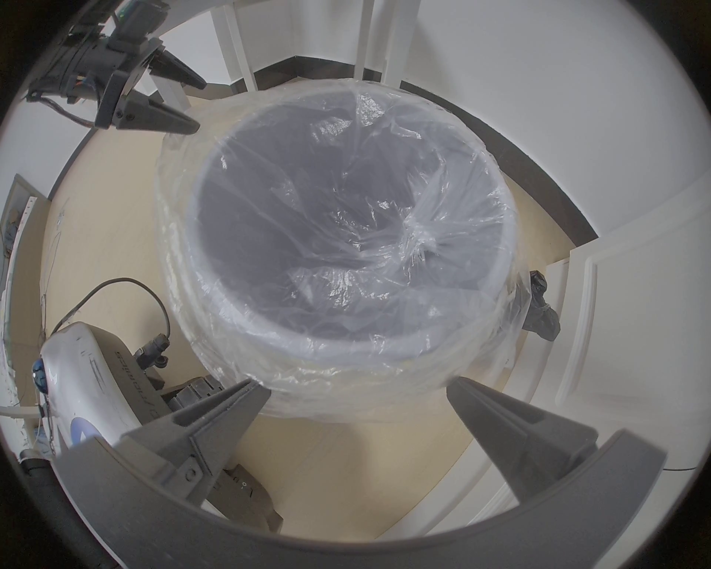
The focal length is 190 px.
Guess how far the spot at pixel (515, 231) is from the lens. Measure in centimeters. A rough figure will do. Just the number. 10
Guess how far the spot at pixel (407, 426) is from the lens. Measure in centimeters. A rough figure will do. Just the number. 28
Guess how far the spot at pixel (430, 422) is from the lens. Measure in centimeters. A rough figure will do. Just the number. 28
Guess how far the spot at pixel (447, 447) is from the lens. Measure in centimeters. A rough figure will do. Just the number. 27
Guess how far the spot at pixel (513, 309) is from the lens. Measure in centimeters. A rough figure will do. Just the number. 23
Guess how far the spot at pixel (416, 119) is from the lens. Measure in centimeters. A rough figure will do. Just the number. 12
